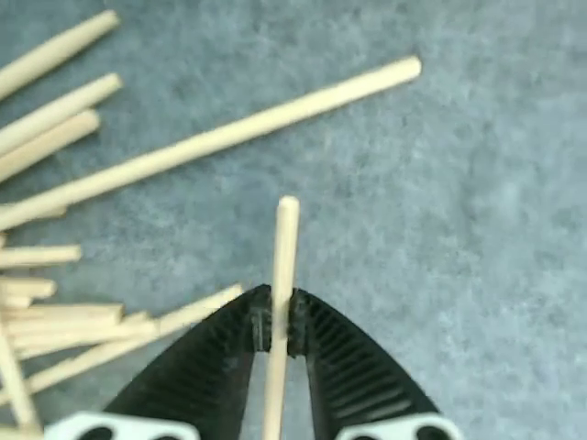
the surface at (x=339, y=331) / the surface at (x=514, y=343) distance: 74 mm.
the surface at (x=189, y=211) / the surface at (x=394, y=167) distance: 64 mm.
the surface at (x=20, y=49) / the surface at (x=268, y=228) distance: 84 mm.
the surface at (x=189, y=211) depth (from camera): 128 mm.
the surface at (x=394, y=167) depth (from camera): 123 mm.
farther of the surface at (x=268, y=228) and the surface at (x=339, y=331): The surface at (x=268, y=228).
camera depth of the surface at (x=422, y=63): 113 mm.
